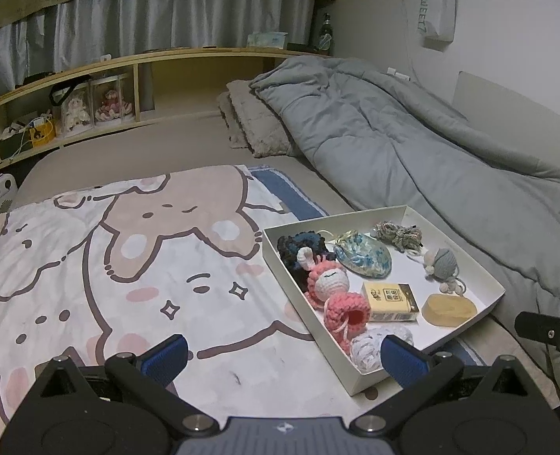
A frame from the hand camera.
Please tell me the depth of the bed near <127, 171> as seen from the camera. The depth is 0.697 m.
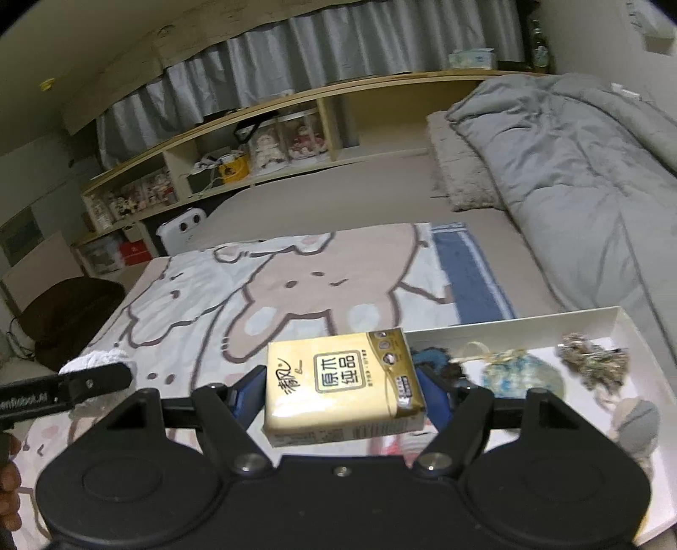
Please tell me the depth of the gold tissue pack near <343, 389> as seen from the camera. The depth is 0.117 m.
